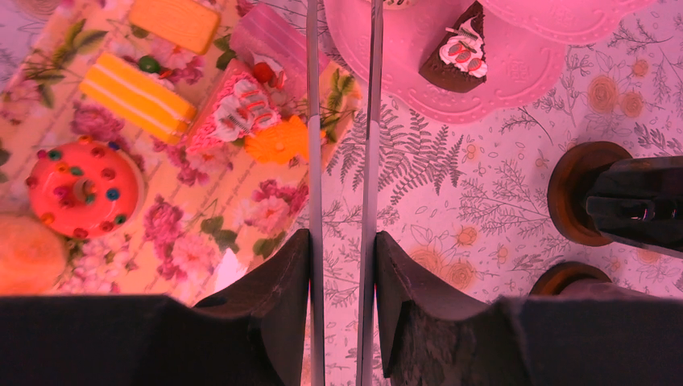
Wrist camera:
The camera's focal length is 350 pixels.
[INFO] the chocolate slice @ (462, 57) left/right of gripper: right
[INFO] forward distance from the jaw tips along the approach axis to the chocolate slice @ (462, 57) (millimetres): 178
